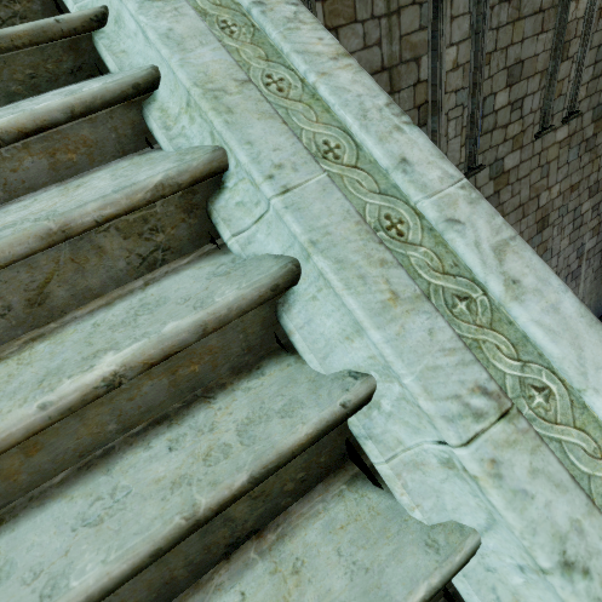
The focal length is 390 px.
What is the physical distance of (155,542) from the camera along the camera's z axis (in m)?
0.80

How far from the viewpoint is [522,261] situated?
1.05 m

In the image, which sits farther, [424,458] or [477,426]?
[424,458]

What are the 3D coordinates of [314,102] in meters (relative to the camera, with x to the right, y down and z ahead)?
(0.04, -0.62, 1.17)

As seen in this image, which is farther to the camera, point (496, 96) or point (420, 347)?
point (496, 96)

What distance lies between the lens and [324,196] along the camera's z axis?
101 cm

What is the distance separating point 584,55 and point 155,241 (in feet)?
33.6

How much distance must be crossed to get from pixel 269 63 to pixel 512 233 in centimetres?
89

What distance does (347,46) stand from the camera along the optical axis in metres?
4.80

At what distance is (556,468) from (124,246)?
1.17 m

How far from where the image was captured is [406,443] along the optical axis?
3.19ft

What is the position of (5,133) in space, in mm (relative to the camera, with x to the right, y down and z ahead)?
(-852, -482, 1047)

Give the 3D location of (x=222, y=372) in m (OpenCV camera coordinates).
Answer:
(-0.22, 0.19, 1.07)

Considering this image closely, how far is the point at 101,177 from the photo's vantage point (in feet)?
3.69

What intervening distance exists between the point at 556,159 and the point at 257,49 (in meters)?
9.85

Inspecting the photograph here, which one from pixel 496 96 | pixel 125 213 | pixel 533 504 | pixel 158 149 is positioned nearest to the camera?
pixel 533 504

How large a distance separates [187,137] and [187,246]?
35 centimetres

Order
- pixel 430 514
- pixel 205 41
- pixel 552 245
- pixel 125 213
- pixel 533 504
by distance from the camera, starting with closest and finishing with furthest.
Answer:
pixel 533 504 < pixel 430 514 < pixel 125 213 < pixel 205 41 < pixel 552 245

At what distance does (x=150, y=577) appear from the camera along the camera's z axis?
2.80 feet

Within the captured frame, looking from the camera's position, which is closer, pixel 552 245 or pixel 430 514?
pixel 430 514

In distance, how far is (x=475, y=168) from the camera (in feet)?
24.0

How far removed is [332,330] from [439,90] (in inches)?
252

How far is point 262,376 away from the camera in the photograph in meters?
1.05
